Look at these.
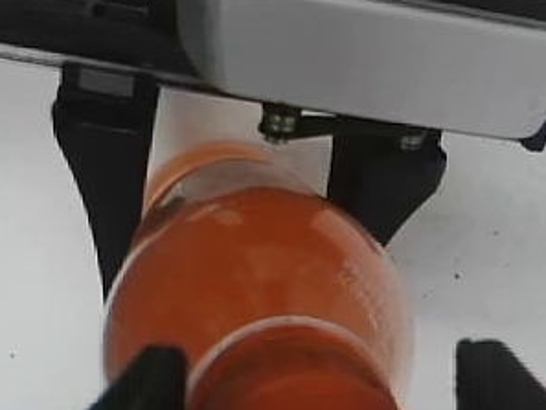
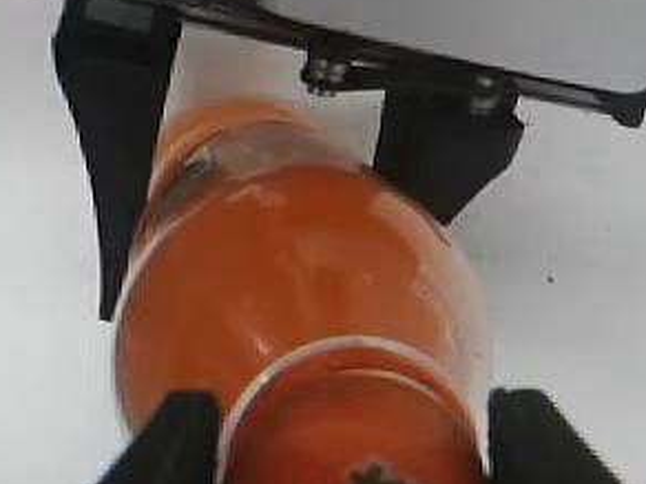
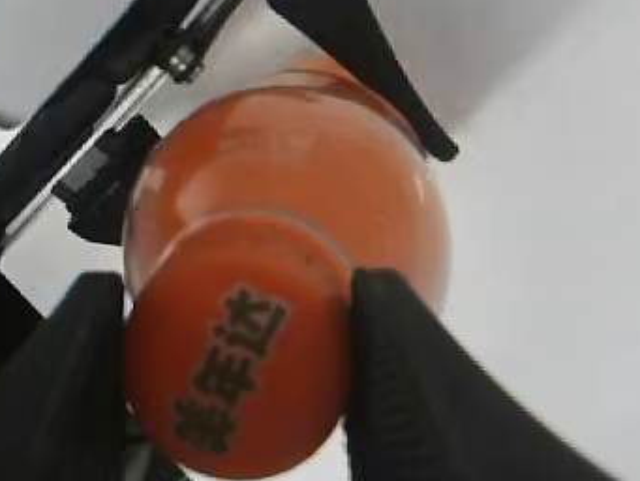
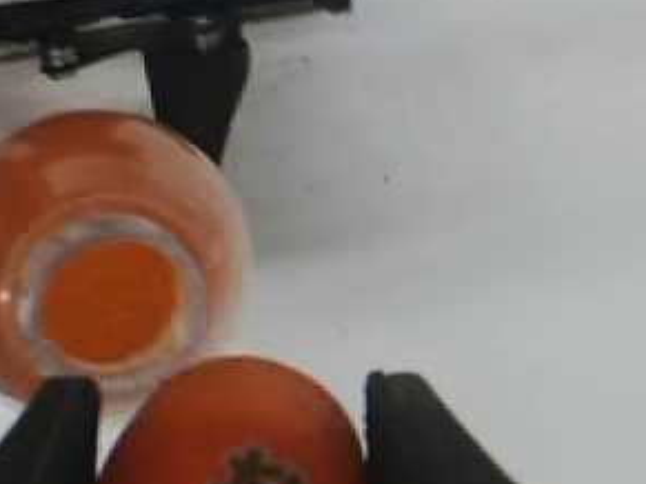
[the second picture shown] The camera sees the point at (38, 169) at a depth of 13.0 in.
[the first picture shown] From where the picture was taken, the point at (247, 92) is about 6.3 in away.
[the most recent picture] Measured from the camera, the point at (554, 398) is 16.7 in away.
